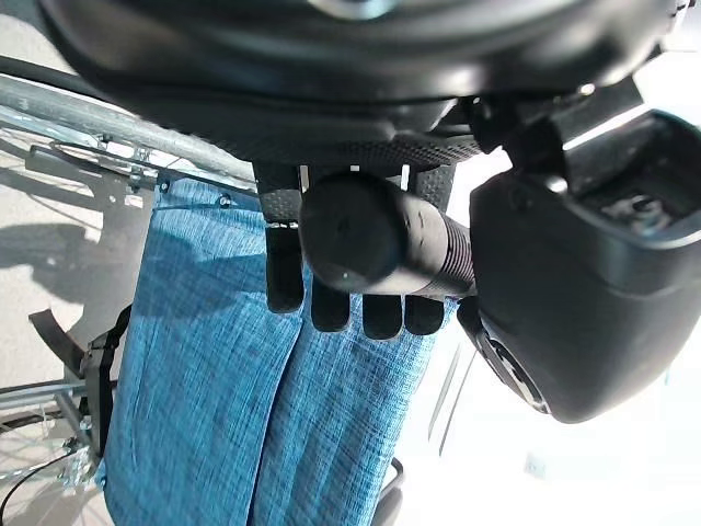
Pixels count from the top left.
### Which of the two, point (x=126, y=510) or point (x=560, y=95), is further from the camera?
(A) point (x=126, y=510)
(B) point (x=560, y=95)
A

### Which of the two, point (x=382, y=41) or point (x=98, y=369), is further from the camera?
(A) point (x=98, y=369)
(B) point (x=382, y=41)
A

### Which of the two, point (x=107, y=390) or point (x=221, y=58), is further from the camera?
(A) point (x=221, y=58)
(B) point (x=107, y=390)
B

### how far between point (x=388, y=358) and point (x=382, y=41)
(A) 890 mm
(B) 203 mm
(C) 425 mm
B

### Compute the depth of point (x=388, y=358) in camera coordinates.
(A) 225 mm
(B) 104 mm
A

